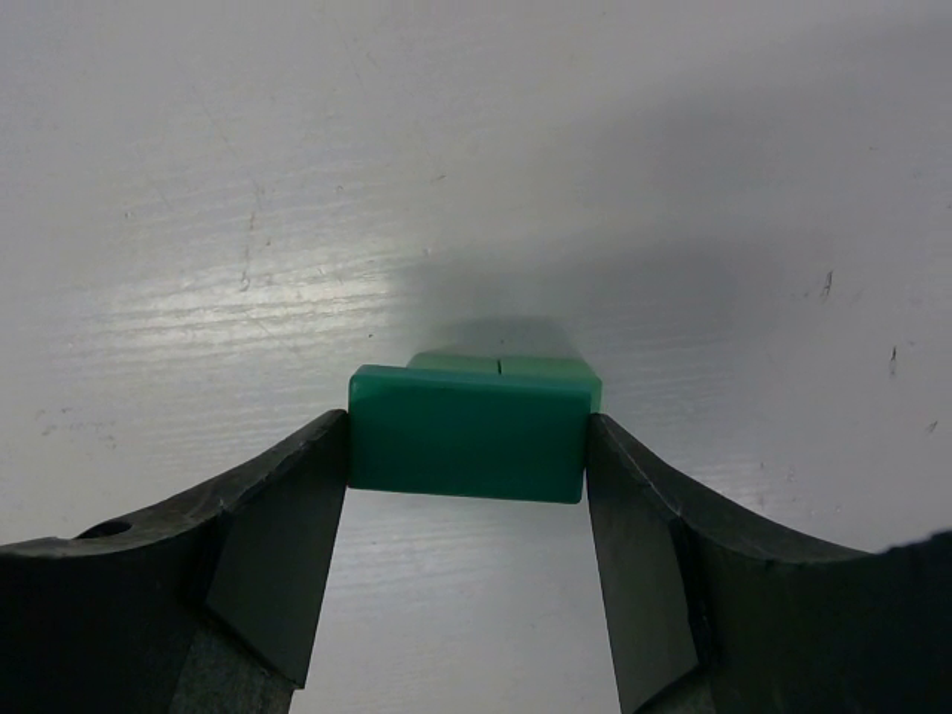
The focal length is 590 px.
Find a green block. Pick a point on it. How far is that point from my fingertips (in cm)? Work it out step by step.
Where the fingertips would meet: pixel (466, 427), depth ≈ 14.9 cm
Green block: pixel (441, 432), depth ≈ 14.5 cm
Forward = object depth - fingertip depth = 14.5 - 14.9 = -0.4 cm
Right of the fingertips ≈ -0.6 cm
Down from the fingertips ≈ 0.1 cm
Straight-line distance = √(forward² + right² + down²) = √((-0.4)² + (-0.6)² + 0.1²) = 0.7 cm
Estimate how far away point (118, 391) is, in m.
0.200
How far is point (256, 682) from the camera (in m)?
0.090
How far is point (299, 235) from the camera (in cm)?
19.1
